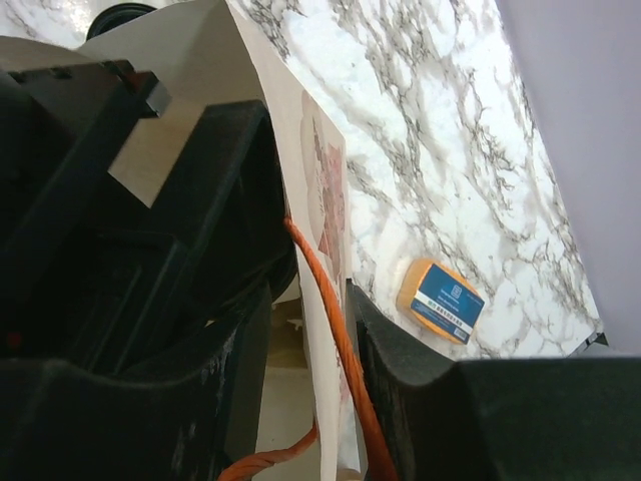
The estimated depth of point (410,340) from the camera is 92 millimetres.
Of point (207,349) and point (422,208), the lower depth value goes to point (207,349).
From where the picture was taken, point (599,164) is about 533 millimetres away.
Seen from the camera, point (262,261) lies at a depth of 160 millimetres.
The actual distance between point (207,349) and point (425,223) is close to 442 millimetres.
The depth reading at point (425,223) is 498 millimetres.
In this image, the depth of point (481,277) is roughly 538 millimetres.
